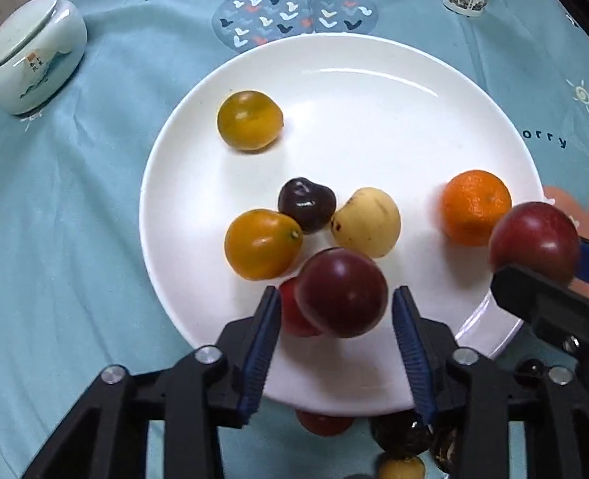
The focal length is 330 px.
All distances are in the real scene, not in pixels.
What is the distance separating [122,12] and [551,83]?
0.487 m

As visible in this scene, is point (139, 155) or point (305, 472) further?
point (139, 155)

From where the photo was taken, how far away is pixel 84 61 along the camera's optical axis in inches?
10.33

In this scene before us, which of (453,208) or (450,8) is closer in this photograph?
(453,208)

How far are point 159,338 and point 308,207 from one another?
0.121 metres

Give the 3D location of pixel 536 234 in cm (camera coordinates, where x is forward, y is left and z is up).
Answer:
(9.1, -8.3, 0.0)

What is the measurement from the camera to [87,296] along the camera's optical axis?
191 millimetres

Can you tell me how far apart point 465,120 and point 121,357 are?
0.952ft

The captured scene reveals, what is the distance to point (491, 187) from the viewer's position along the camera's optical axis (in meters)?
0.160

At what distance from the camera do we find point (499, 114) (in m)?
0.190

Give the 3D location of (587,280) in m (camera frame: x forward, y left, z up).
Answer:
(0.097, -0.122, -0.021)

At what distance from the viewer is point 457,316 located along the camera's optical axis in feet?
0.573

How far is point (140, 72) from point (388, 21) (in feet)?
0.805

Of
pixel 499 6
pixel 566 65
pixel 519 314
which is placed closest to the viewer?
pixel 519 314

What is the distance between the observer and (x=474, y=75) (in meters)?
0.241

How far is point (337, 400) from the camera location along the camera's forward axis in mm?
144

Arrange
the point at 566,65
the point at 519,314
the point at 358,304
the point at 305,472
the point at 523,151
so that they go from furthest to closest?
the point at 566,65
the point at 523,151
the point at 305,472
the point at 358,304
the point at 519,314

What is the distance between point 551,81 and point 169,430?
40.2cm

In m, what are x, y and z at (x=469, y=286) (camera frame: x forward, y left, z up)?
(0.180, -0.107, -0.031)

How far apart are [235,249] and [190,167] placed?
0.073m

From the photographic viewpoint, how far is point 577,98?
0.745 feet

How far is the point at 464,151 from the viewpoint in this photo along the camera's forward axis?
0.687 feet

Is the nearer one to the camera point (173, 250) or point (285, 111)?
point (173, 250)
